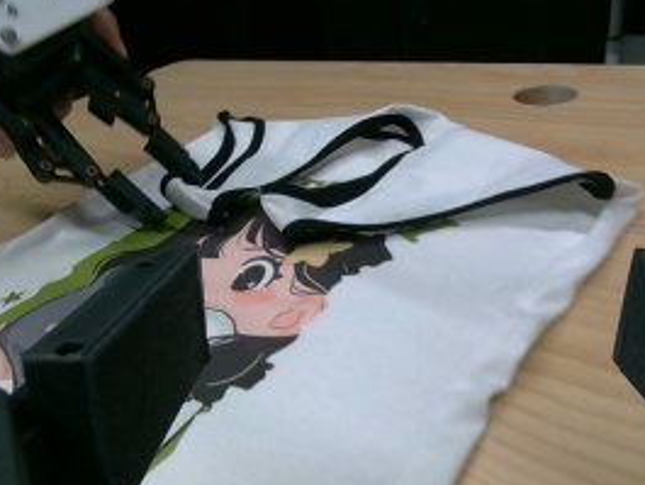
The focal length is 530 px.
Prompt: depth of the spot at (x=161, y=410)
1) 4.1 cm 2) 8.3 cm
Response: 2

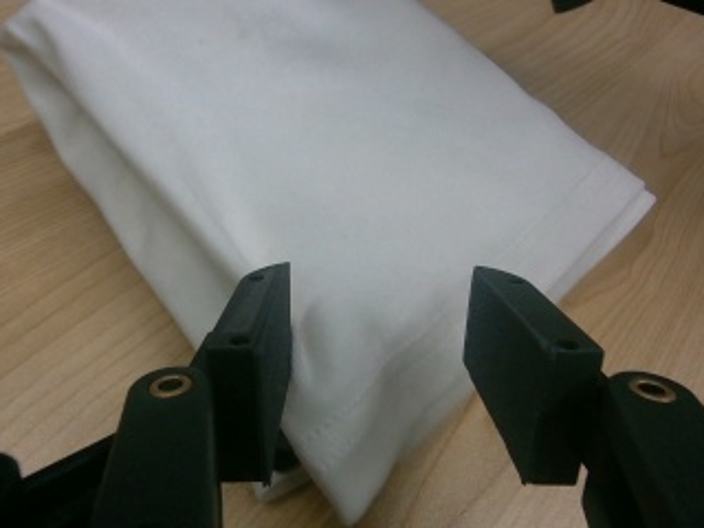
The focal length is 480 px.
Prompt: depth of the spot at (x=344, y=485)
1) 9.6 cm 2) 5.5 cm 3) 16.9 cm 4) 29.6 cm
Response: 1

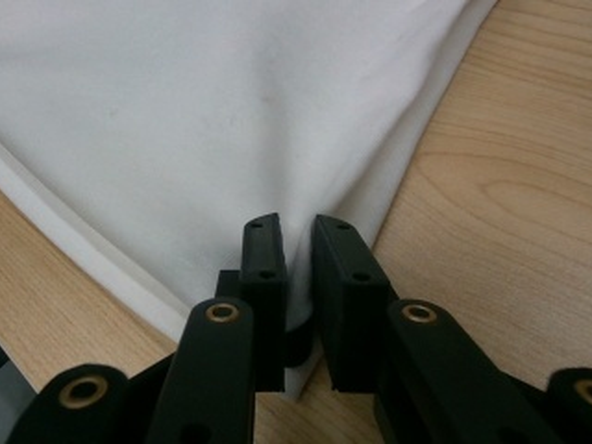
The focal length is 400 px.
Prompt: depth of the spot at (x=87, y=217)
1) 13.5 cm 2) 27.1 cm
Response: 1

